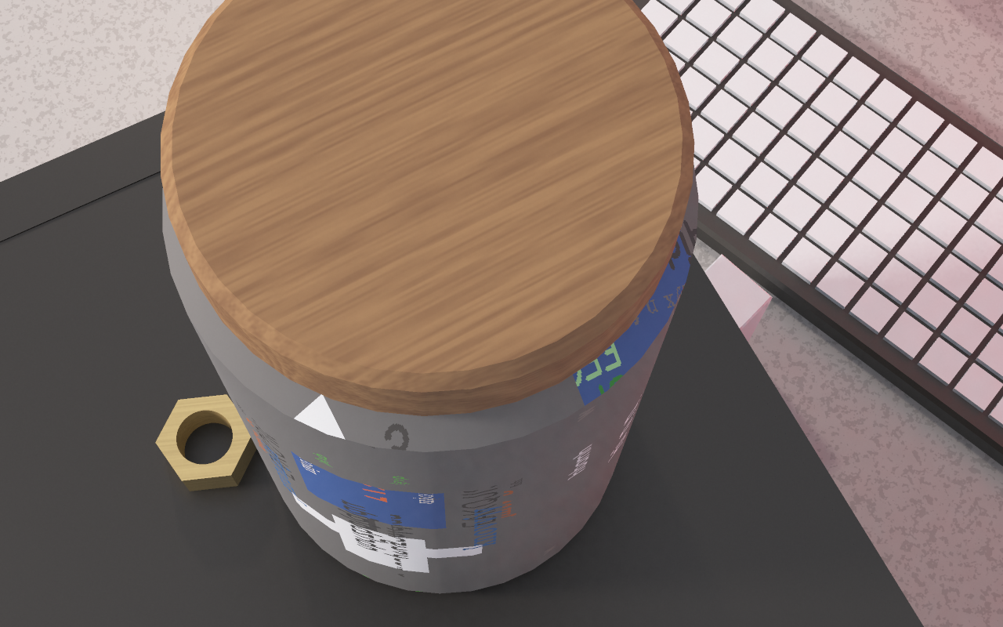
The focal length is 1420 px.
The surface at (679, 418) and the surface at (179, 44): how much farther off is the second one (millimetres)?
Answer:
about 371 mm
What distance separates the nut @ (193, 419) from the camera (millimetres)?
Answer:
about 329 mm
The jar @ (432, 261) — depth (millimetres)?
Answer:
about 194 mm
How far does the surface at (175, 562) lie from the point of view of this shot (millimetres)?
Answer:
about 323 mm
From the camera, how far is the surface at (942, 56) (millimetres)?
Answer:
about 717 mm
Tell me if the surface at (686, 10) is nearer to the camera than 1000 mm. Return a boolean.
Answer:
true
